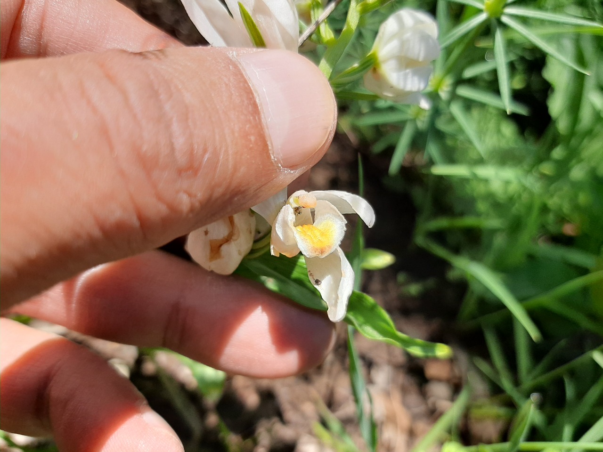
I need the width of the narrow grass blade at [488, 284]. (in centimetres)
0.3cm.
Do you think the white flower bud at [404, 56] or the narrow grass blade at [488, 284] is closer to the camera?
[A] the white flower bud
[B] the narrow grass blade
A
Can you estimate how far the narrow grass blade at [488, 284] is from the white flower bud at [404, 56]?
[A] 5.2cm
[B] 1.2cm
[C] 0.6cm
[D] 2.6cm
A
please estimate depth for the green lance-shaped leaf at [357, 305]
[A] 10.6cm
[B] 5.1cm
A
